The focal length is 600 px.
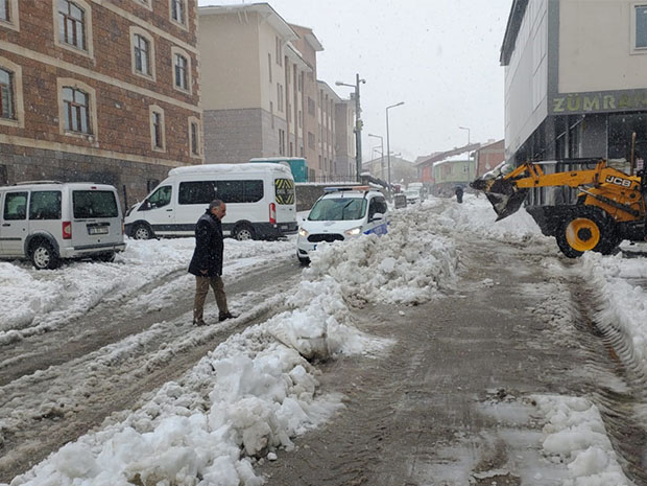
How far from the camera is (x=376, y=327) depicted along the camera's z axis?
25.0ft

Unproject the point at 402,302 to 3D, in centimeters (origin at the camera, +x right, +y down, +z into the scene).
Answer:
(118, 89, 894)

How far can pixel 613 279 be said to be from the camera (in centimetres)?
993

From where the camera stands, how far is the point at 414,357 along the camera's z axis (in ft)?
20.6

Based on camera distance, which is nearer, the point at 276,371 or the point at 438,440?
the point at 438,440

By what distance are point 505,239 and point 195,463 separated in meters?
16.8

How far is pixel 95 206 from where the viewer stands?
13.5 m

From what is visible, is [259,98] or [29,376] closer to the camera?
[29,376]

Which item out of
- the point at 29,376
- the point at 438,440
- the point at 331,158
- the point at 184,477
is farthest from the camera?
the point at 331,158

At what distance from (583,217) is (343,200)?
221 inches

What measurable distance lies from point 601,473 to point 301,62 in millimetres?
53246

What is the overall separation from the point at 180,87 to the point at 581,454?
101 ft

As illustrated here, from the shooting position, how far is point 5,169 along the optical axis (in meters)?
20.0

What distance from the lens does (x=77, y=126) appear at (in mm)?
23834

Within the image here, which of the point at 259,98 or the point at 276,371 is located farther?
the point at 259,98

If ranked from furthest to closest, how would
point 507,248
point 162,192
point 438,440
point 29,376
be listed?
point 162,192 > point 507,248 > point 29,376 > point 438,440

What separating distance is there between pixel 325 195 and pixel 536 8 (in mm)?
15604

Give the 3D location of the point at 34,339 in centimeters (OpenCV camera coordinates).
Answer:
(-377, 126, 788)

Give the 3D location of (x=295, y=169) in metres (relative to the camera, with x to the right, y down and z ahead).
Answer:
(-1.81, -4.79, 39.17)

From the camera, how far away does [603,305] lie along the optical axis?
28.2 feet

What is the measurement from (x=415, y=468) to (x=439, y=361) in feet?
8.02

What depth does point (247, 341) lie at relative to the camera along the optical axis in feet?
21.2

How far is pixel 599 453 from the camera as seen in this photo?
3543 mm
